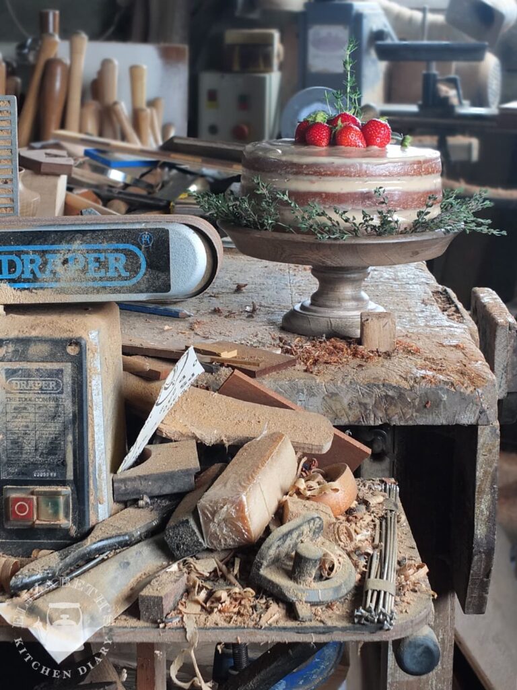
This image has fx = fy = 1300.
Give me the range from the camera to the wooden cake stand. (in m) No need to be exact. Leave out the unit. 1.47
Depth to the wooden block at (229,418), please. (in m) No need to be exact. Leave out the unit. 1.18
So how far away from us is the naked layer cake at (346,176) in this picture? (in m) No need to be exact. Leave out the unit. 1.38
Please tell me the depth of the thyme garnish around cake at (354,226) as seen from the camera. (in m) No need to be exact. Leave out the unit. 1.38
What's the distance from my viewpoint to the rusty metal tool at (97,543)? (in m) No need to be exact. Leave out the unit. 1.04
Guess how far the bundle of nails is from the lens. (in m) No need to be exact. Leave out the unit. 1.03
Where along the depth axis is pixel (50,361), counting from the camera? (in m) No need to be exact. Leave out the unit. 1.06
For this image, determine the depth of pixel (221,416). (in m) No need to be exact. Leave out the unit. 1.18
